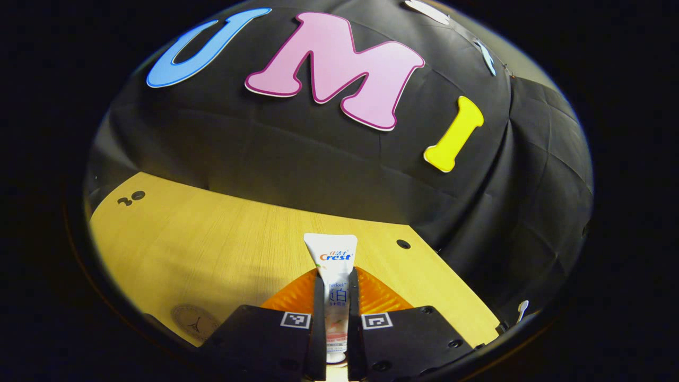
front-most of the surface at 366,304, the surface at 367,230: The surface at 366,304
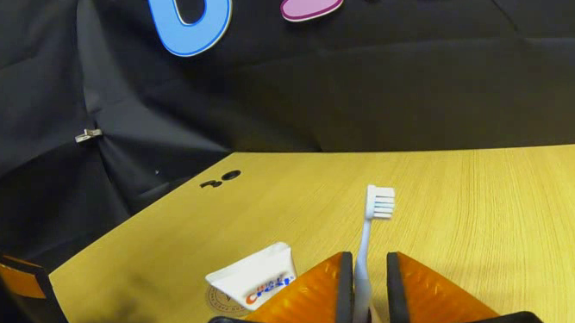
front-most of the surface at 570,6, the surface at 333,100: The surface at 570,6
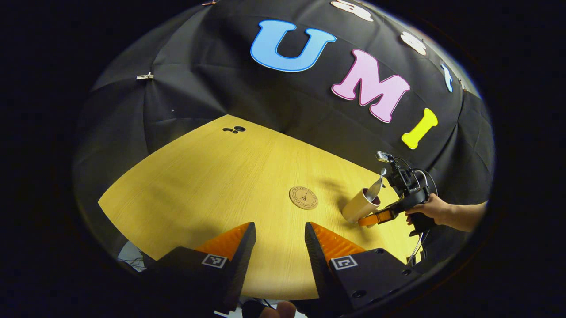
front-most of the surface at 333,172, the surface at 207,247: The surface at 207,247
